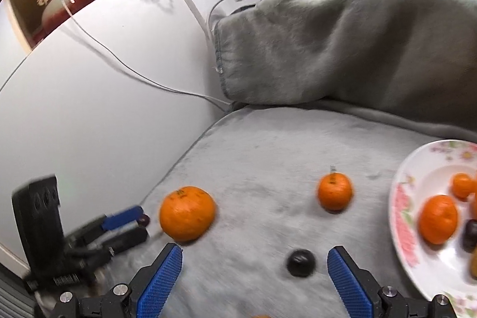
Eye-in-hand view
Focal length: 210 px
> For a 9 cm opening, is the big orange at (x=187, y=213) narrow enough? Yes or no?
Yes
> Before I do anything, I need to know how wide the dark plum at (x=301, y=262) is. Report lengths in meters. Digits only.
0.027
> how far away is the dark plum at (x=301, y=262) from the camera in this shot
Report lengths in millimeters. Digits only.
162
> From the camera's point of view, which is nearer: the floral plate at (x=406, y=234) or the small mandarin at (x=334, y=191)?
floral plate
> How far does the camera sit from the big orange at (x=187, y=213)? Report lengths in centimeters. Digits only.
22.4
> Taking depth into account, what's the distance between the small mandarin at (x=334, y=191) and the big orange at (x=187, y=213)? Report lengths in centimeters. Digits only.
15.5
